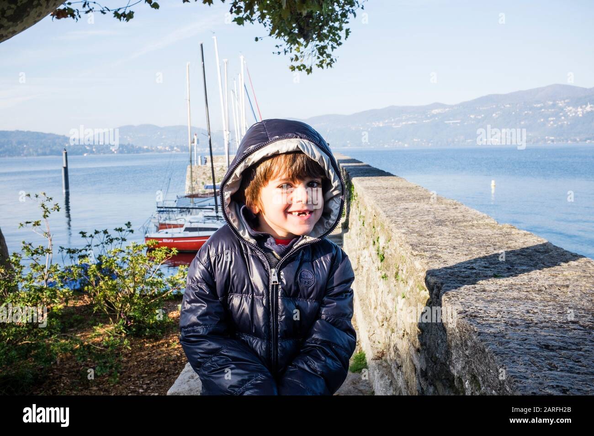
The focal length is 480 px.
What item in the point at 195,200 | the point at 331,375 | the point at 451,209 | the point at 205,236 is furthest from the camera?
the point at 195,200

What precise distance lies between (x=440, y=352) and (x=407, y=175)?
239ft

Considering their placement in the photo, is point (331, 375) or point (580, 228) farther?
point (580, 228)

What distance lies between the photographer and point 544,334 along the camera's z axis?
1.70 meters

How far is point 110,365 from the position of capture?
205 inches

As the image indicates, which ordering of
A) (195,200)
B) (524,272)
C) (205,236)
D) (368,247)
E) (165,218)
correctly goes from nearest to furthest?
(524,272), (368,247), (205,236), (165,218), (195,200)

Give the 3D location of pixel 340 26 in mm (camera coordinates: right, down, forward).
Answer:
(967, -4257, 10703)

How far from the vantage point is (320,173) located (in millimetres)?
2080

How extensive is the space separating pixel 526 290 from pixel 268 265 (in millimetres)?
1162

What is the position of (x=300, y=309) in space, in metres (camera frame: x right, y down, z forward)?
(0.02, 0.37, 1.95)

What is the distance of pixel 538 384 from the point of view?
1.35 m

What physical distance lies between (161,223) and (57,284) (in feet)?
65.3

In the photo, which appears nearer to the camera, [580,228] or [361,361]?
[361,361]

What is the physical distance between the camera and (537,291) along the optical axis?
2.15 m

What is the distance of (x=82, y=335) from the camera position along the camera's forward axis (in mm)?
6328

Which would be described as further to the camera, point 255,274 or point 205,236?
point 205,236

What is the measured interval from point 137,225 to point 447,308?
35.4 meters

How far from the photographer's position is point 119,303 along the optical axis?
6.22 meters

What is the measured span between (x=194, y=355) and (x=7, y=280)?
530 cm

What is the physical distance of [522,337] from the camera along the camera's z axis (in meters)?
1.65

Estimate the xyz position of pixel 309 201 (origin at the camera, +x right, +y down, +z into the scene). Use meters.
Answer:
(0.05, -0.07, 2.02)

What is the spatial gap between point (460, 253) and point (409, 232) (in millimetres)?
645

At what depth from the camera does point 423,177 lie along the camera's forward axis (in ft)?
224
